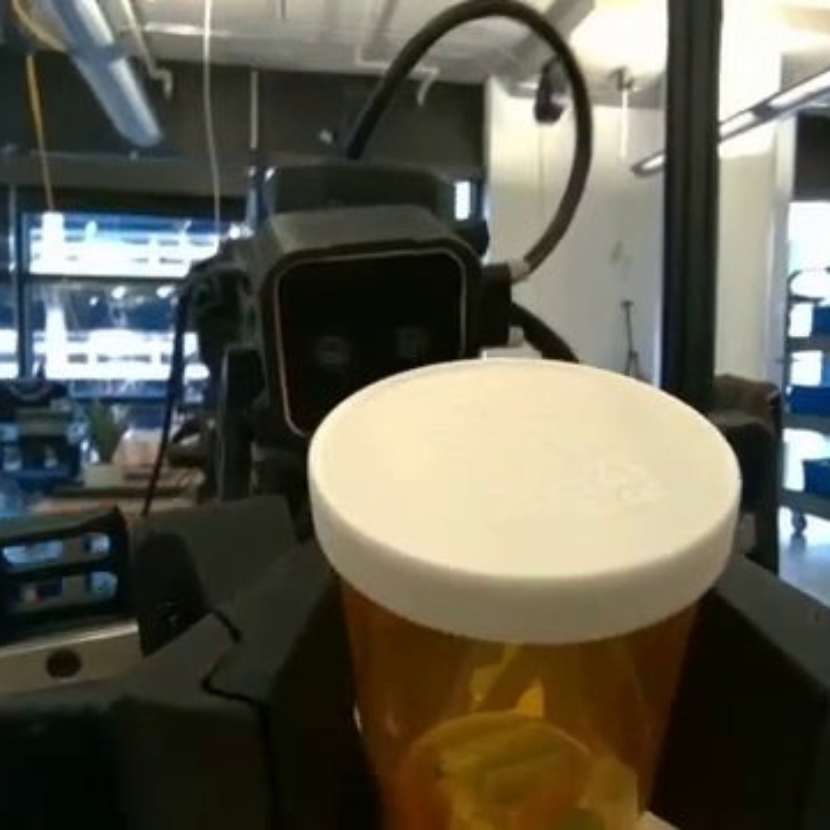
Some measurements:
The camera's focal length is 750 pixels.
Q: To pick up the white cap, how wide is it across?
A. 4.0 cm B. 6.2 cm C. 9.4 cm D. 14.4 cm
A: A.
